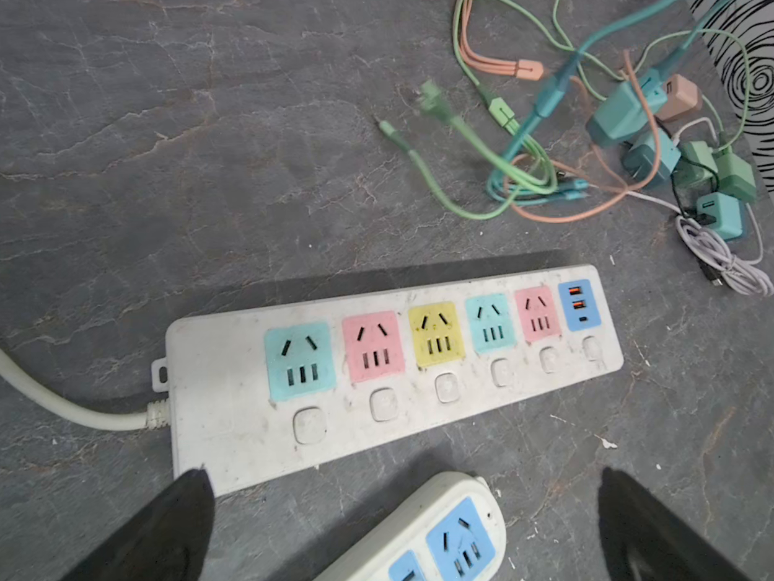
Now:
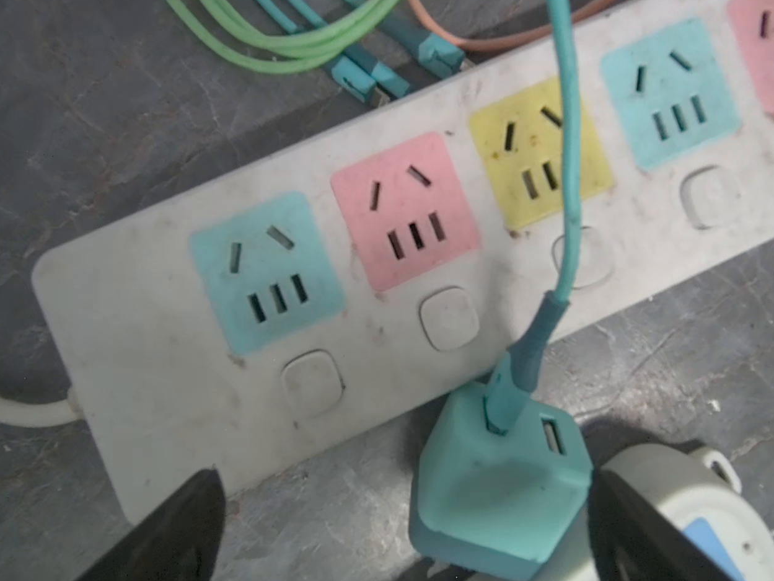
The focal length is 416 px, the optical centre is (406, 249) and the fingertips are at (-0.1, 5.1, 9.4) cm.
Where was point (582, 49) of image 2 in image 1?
[458, 293]
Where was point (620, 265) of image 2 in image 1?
[463, 395]
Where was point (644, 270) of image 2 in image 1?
[473, 400]
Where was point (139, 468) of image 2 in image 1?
[200, 458]
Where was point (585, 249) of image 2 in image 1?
[449, 384]
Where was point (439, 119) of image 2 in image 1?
[396, 306]
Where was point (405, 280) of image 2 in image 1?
[367, 380]
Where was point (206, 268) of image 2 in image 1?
[269, 349]
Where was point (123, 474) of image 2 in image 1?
[187, 458]
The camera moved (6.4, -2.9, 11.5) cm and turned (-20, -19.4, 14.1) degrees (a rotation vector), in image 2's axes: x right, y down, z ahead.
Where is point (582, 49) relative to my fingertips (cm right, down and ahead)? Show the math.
Same point in image 1: (458, 293)
Lens distortion: small, but non-square pixels can throw off triangulation
Depth ≈ 12.0 cm
Right of the camera ≈ 5.1 cm
Down from the camera ≈ -5.4 cm
Offset = (right, down, depth) - fingertips = (5.1, -5.4, 12.0) - (-0.1, 5.1, 9.4) = (5.2, -10.5, 2.6) cm
Between the fingers? no
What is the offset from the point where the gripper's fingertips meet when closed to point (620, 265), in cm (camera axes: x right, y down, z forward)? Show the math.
Same point in image 1: (463, 395)
Lens distortion: small, but non-square pixels can throw off triangulation
Depth ≈ 12.1 cm
Right of the camera = (x - centre x) * depth / focal length = (620 - 406) * 12.1 / 416 = 6.2 cm
Down from the camera = (y - centre y) * depth / focal length = (265 - 249) * 12.1 / 416 = 0.5 cm
Offset = (right, down, depth) - fingertips = (6.2, 0.5, 12.1) - (-0.1, 5.1, 9.4) = (6.3, -4.6, 2.7) cm
Between the fingers? no
